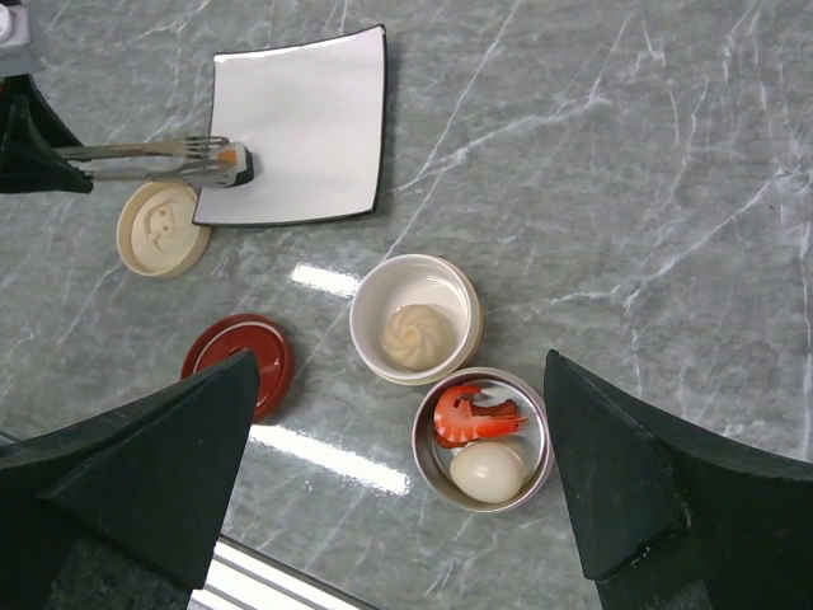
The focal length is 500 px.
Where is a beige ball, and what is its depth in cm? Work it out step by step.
Pixel: (416, 336)
Endpoints: (386, 353), (448, 321)
Size in pixels = √((448 − 386)² + (353 − 321)²) = 70 px
Physical size ≈ 6.2 cm
Distance from the camera = focal length × physical size / size in pixels = 500 × 6.2 / 70 = 44.3 cm
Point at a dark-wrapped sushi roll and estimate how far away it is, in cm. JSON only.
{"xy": [238, 164], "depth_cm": 53.6}
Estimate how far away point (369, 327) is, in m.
0.462
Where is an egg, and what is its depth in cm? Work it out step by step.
Pixel: (489, 470)
Endpoints: (464, 447), (512, 495)
Size in pixels = √((512 − 464)² + (495 − 447)²) = 68 px
Physical size ≈ 5.2 cm
Distance from the camera = focal length × physical size / size in pixels = 500 × 5.2 / 68 = 38.2 cm
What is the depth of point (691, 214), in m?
0.438
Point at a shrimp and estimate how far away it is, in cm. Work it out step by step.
Pixel: (473, 416)
Endpoints: (435, 421), (515, 401)
Size in pixels = √((515 − 435)² + (421 − 401)²) = 82 px
Physical size ≈ 7.1 cm
Distance from the camera = focal length × physical size / size in pixels = 500 × 7.1 / 82 = 43.3 cm
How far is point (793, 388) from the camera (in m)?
0.394
